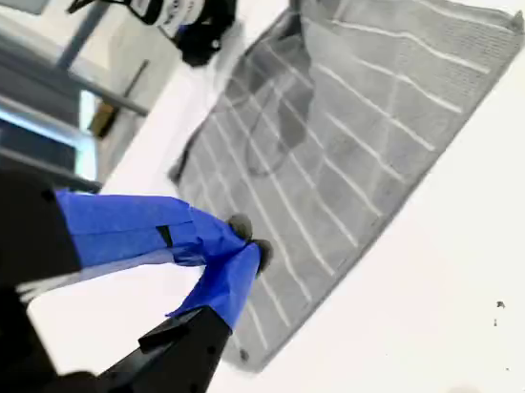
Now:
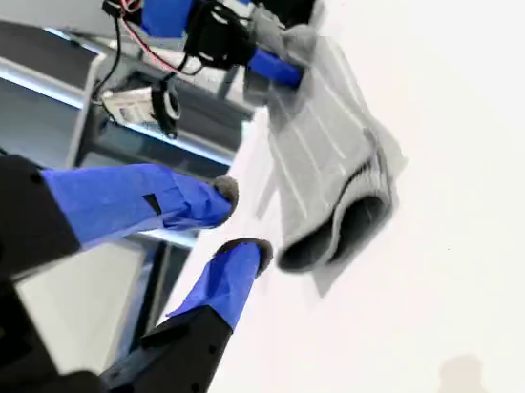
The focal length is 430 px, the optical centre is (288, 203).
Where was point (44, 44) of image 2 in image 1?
out of view
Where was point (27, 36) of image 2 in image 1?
out of view
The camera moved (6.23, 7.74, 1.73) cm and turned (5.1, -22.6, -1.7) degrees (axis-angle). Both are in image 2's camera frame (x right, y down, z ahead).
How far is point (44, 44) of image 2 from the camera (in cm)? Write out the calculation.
Same point in image 1: out of view, so can't triangulate
Depth by eye ≈ 193.1 cm
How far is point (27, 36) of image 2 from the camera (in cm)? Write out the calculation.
Same point in image 1: out of view, so can't triangulate
Depth by eye ≈ 189.5 cm
